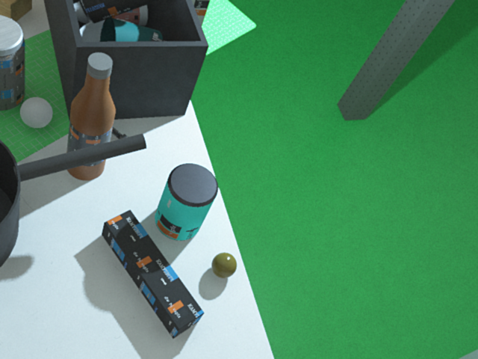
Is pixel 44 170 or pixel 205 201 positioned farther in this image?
pixel 205 201

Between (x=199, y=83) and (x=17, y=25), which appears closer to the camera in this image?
(x=17, y=25)

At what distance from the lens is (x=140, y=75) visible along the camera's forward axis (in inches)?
34.90

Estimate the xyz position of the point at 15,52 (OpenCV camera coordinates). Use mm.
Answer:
(-323, -183, 822)

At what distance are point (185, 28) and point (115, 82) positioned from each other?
0.153 meters

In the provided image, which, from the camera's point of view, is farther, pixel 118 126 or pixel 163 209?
pixel 118 126

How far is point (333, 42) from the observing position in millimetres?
2633

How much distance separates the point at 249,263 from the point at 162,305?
110.2 cm

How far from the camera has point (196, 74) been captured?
0.926m

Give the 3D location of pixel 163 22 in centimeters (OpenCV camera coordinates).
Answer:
(-13.8, -28.6, 103.8)

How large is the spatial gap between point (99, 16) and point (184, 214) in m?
0.352

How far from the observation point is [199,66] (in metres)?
0.911

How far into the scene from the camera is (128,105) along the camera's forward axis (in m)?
0.941

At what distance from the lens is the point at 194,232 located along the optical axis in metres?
0.862

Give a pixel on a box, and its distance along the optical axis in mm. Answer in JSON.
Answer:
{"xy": [151, 273], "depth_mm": 787}

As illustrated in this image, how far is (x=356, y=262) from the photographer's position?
1.985 meters

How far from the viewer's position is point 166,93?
0.944 m

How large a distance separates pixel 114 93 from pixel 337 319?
1.222 m
